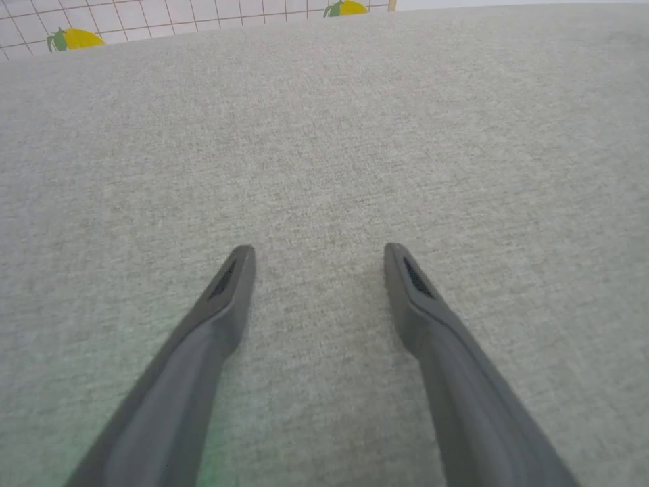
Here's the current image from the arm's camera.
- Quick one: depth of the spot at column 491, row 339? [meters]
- About 0.096 m.
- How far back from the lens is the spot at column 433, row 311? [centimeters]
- About 8.0 cm.
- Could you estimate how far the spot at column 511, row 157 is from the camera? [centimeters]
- About 14.3 cm.
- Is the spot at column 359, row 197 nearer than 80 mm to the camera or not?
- No.
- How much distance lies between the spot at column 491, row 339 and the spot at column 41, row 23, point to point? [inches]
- About 35.5 in.
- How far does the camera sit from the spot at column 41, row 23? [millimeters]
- About 579 mm.
